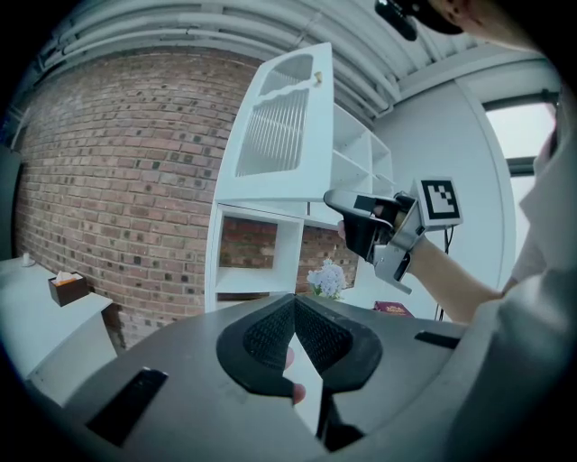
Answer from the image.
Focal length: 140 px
Input: What's the range from the camera to pixel [211, 215]?
(a) 183 millimeters
(b) 343 millimeters
(c) 643 millimeters
Output: b
Input: What's the range from the camera to pixel [270, 291]?
(a) 180 millimeters
(b) 277 millimeters
(c) 653 millimeters
(d) 425 millimeters
Output: d
Input: What's the range from the camera to pixel [196, 274]?
(a) 907 millimeters
(b) 568 millimeters
(c) 1448 millimeters
(d) 356 millimeters
Output: b
